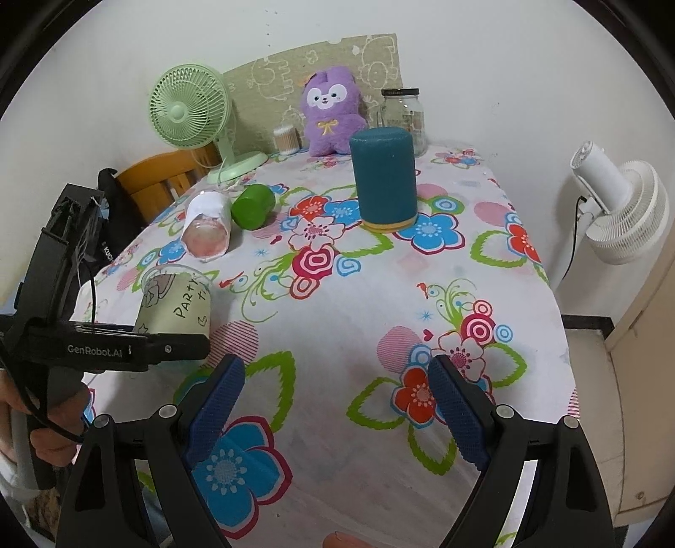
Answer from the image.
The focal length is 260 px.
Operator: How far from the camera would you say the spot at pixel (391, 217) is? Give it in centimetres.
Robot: It's about 26.4 centimetres away.
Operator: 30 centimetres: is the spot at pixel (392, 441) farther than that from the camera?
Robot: No
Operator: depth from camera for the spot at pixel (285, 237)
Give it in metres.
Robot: I'd say 0.306 metres.
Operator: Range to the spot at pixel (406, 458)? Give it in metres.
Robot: About 0.124 metres.
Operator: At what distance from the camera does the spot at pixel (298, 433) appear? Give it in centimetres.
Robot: Roughly 14.6 centimetres.
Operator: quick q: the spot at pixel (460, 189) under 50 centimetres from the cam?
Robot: Yes
